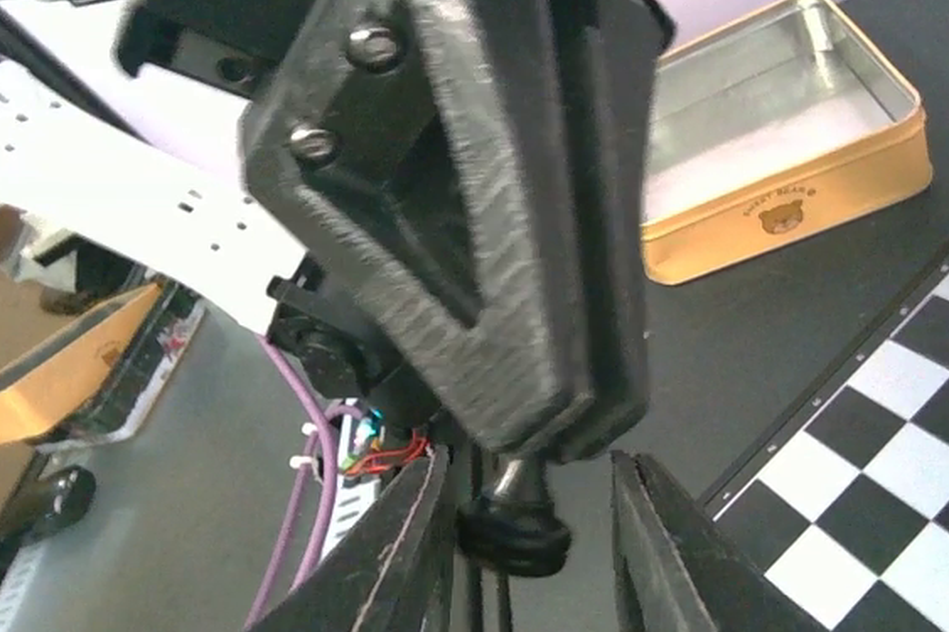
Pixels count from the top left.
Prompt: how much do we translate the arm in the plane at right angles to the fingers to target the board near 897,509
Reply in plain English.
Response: The horizontal and vertical correction to target the board near 897,509 is 15.3cm right and 13.8cm down.

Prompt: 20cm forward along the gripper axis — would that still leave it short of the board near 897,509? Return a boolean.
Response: false

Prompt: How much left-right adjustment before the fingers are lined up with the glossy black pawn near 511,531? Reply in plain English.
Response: The horizontal offset in the image from the tool tip to the glossy black pawn near 511,531 is 0.3cm left.

